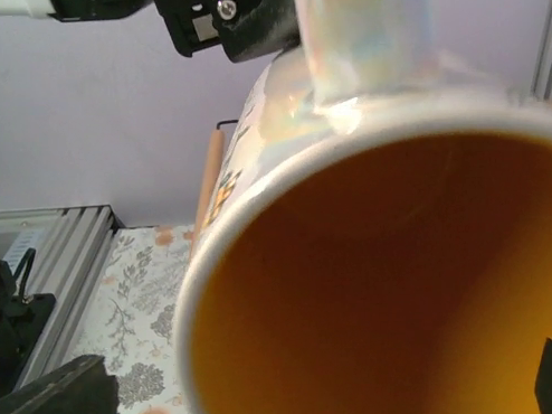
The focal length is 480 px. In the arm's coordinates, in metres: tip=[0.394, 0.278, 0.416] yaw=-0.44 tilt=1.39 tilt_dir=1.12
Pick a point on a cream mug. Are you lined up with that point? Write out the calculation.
Cream mug: at (435, 232)
Going straight down, the gripper lands at: (337, 379)
Error right in the picture ≈ 0.031 m
Error up in the picture ≈ 0.063 m
Picture right, in the arm's axes = (cos(yaw), sin(yaw)) = (cos(-0.44), sin(-0.44)) = (0.905, -0.426)
Picture up, in the arm's axes = (-sin(yaw), cos(yaw)) = (0.426, 0.905)
Move = error right × picture right + error up × picture up = 0.031 × (0.905, -0.426) + 0.063 × (0.426, 0.905) = (0.055, 0.044) m
Target = tip + move = (0.394, 0.278) + (0.055, 0.044) = (0.449, 0.322) m
Distance to move = √(0.055² + 0.044²) = 0.070 m
Lined up (within 0.02 m)? 0.070 ≥ 0.02, so no
